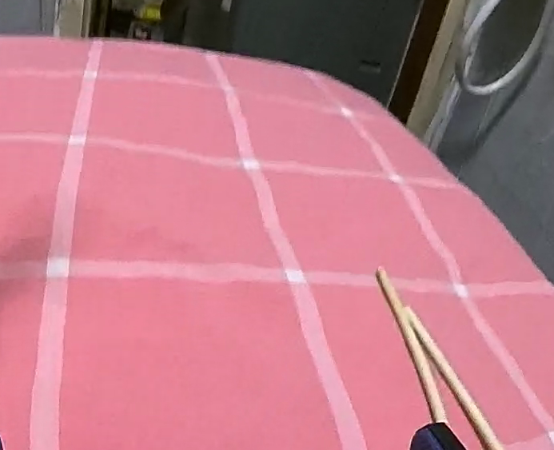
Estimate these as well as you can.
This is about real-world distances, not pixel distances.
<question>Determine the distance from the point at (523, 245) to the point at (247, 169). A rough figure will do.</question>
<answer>It comes to 766 mm.</answer>
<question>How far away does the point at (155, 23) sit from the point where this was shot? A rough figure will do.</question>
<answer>Roughly 1723 mm.</answer>
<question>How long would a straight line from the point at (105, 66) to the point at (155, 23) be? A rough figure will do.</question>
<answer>The distance is about 1536 mm.</answer>
